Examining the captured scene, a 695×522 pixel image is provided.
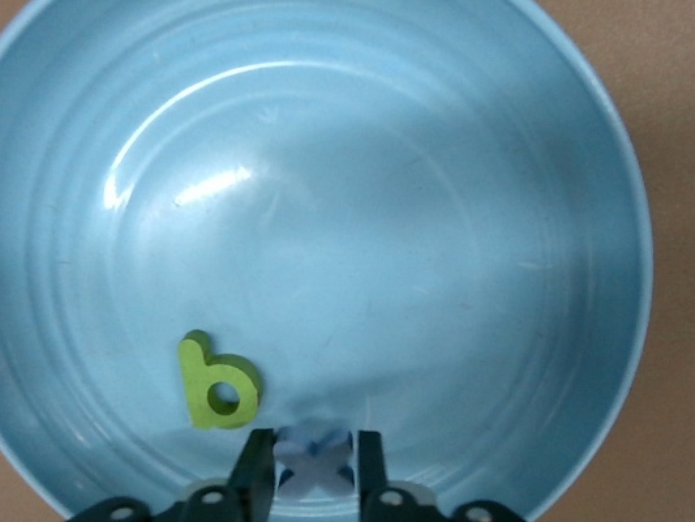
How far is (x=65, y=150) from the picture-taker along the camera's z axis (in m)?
0.15

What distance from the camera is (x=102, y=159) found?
0.15m

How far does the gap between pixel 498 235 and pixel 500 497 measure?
0.08 meters

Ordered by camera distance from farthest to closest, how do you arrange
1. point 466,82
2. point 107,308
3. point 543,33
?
point 107,308
point 466,82
point 543,33

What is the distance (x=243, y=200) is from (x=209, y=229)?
0.56 inches

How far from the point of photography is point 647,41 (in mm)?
149

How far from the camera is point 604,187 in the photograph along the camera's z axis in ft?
0.45

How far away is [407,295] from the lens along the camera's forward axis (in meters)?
0.16

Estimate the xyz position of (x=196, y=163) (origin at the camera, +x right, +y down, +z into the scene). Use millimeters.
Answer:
(-46, -29, 155)

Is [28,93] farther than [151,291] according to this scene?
No

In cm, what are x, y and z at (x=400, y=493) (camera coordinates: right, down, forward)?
(1.3, 5.5, 11.6)

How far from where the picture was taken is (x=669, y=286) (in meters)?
0.16

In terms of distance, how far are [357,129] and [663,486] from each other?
165 millimetres

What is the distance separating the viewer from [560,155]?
141 mm

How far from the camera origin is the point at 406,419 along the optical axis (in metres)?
0.17

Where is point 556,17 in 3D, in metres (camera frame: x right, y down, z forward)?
(0.060, -0.070, 0.148)

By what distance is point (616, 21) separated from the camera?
14.8 centimetres

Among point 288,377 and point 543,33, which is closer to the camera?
point 543,33

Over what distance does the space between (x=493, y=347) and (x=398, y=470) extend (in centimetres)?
5.4

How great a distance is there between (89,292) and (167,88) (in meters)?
0.07

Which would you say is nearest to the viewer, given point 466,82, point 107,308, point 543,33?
point 543,33

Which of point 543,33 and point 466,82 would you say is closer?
point 543,33

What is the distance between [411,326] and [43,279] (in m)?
0.12
